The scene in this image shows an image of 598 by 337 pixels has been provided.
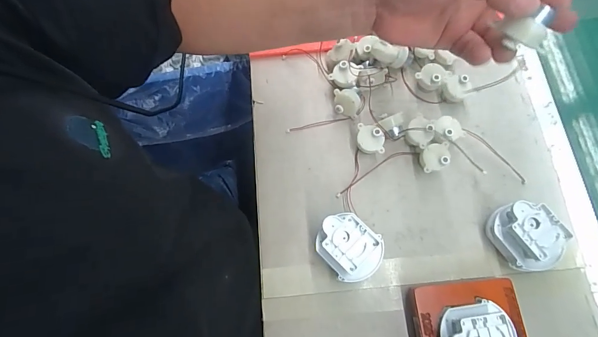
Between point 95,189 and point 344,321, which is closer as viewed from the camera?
point 95,189

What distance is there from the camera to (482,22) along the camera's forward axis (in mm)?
266

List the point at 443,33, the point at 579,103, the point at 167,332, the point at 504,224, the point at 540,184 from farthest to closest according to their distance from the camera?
the point at 579,103 > the point at 540,184 > the point at 504,224 > the point at 443,33 > the point at 167,332

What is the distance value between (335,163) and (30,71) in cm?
29.7

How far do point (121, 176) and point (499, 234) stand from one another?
364 mm

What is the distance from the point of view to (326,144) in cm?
41.2

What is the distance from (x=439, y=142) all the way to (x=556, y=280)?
190 millimetres

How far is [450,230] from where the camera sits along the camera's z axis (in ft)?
1.24

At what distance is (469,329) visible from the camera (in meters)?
0.30

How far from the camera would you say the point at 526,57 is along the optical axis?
43.9 centimetres

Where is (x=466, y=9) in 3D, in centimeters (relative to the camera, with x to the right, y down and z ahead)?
(13.4, -12.7, 26.3)

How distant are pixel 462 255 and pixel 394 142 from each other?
150 millimetres

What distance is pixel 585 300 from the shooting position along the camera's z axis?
0.35 metres

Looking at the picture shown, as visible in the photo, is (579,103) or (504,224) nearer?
(504,224)

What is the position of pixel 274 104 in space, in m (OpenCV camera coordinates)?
(-0.033, -0.083, 0.429)

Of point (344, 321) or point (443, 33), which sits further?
point (344, 321)

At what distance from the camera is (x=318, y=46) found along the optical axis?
44.3 cm

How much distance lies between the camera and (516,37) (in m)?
0.23

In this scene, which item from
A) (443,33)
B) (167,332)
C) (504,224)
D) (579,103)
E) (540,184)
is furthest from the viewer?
(579,103)

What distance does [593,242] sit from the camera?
0.37m

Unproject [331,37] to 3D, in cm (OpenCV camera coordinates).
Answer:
(3.0, -12.2, 30.7)

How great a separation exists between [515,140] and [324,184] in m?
0.24

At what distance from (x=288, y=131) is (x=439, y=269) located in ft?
0.78
